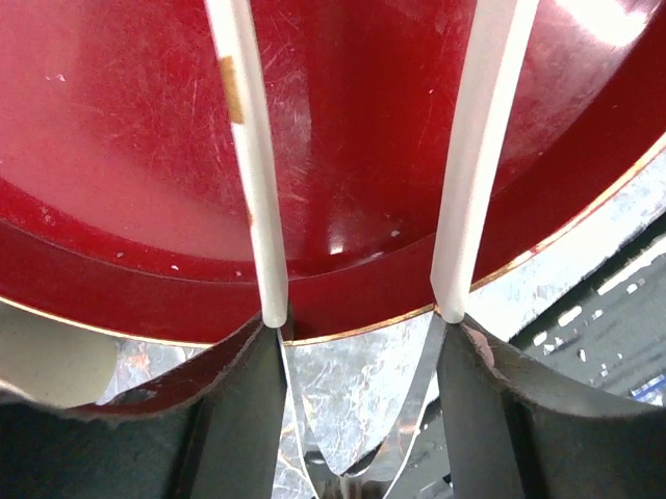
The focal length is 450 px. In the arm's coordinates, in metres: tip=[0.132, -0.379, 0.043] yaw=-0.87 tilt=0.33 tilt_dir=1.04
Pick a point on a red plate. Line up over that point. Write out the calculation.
Red plate: at (83, 220)
Spot straight below the gripper: (362, 307)
Offset right in the image: about -0.104 m
Offset up in the image: about 0.017 m
Image right, in the arm's axes = (cos(yaw), sin(yaw)) = (cos(-0.87), sin(-0.87)) = (0.645, -0.764)
Image up, in the arm's axes = (-sin(yaw), cos(yaw)) = (0.764, 0.645)
Move = offset right * image right + offset up * image up = -0.104 * (0.645, -0.764) + 0.017 * (0.764, 0.645) = (-0.054, 0.090) m
Goal = tip + move = (0.132, -0.379) + (-0.054, 0.090) = (0.078, -0.289) m
Distance to move = sqrt((-0.054)^2 + 0.090^2) = 0.105 m
Lined up before moving (within 0.02 m)? 0.105 >= 0.02, so no
